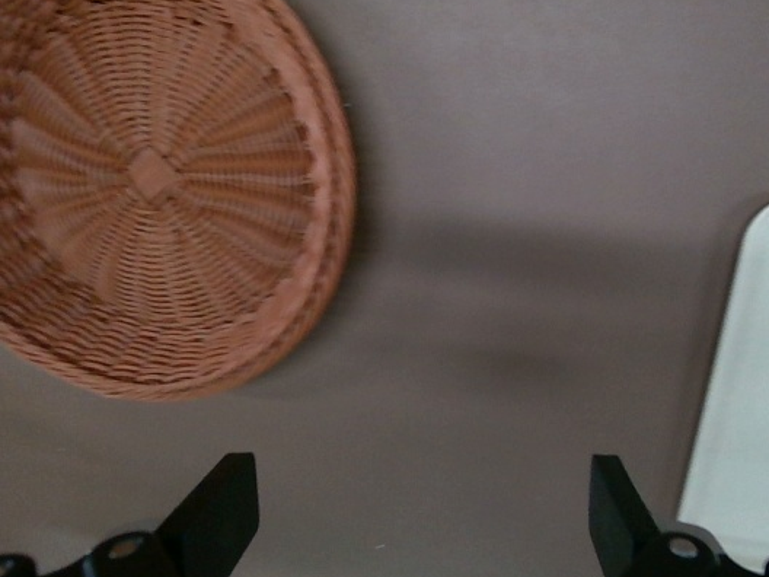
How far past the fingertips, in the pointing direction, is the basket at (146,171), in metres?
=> Roughly 0.233m
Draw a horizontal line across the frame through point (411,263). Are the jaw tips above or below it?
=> Below
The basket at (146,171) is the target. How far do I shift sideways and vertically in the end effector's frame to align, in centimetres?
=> Left: 20.4cm, up: 8.8cm
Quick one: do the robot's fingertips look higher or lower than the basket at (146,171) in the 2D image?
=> Lower
